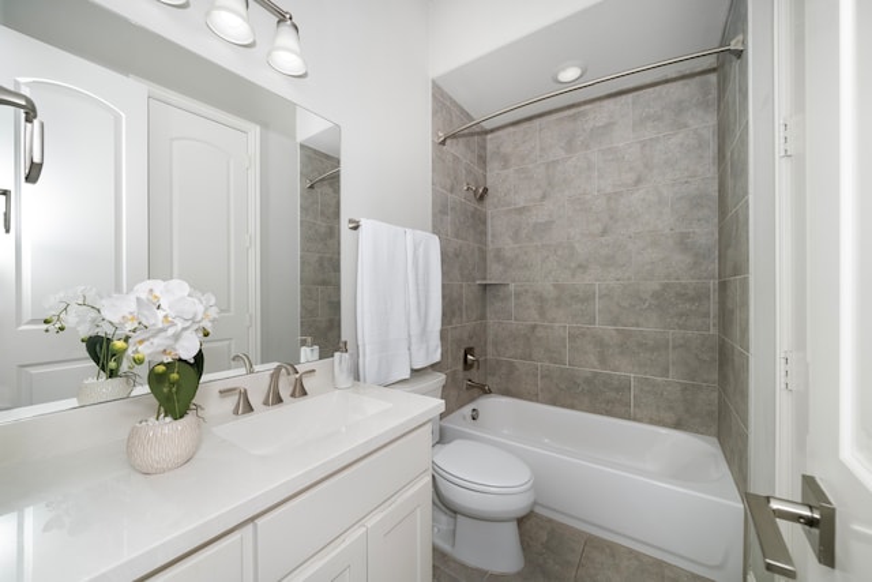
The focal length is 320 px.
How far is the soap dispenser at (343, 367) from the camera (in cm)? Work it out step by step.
Endpoints: (341, 340), (343, 388)
True span ≈ 19.0 cm
Span in the image = √((343 − 341)² + (388 − 340)²) = 48 px
Distance from the camera = focal length × true span ÷ span in the image = 320 × 19.0 ÷ 48 = 126.7 cm
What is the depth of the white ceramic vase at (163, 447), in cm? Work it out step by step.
Endpoints: (126, 442), (201, 442)
True span ≈ 15.1 cm
Span in the image = 201 − 126 = 75 px
Distance from the camera = focal length × true span ÷ span in the image = 320 × 15.1 ÷ 75 = 64.4 cm
